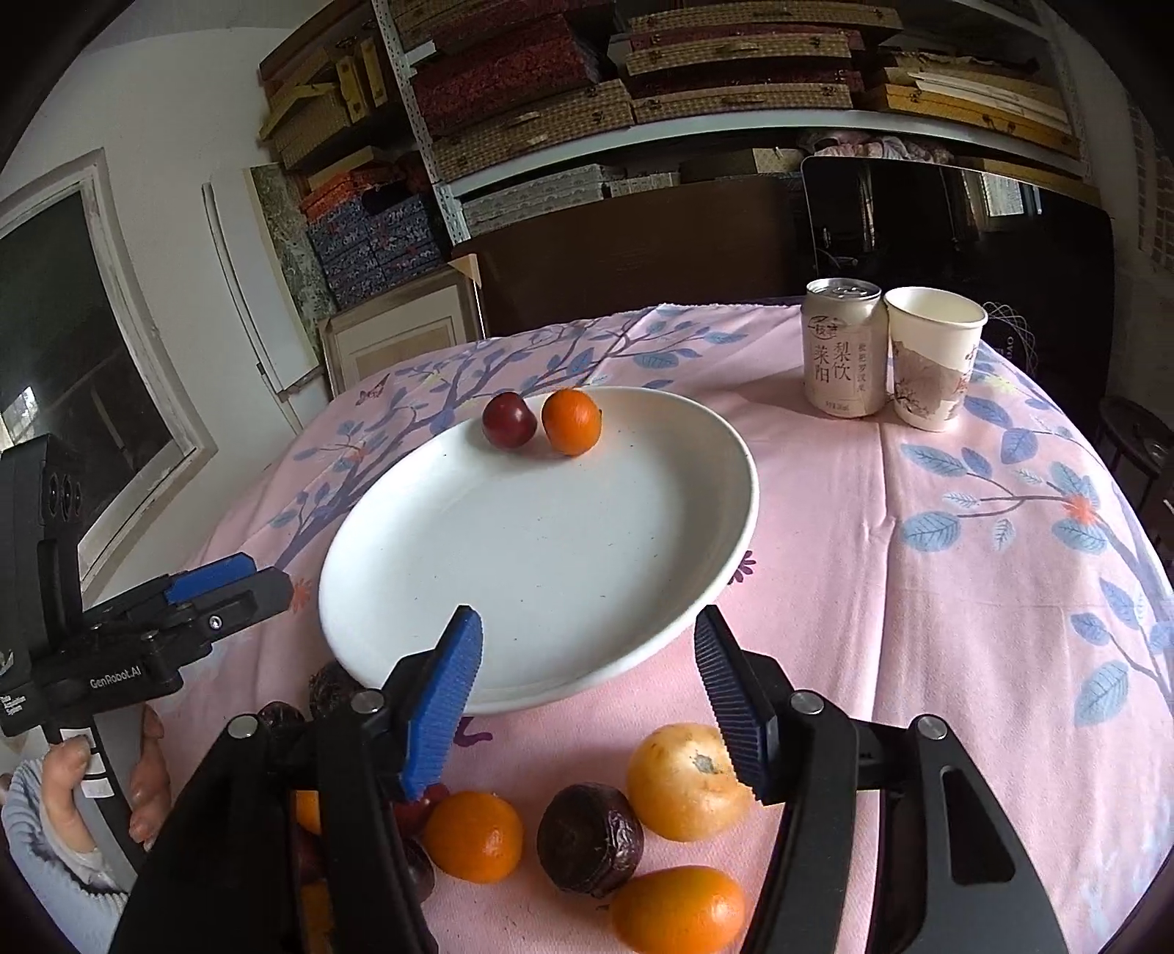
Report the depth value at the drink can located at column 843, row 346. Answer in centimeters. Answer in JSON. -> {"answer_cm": 25.0}
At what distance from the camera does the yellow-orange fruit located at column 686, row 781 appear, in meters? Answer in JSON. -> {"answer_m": 0.117}
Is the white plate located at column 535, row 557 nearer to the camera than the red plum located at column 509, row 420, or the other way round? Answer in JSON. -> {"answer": "white plate"}
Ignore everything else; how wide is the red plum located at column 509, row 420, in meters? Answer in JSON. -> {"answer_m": 0.037}
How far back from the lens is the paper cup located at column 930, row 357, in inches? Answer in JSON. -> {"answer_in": 8.3}
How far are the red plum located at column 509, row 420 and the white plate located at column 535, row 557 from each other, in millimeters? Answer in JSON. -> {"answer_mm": 117}
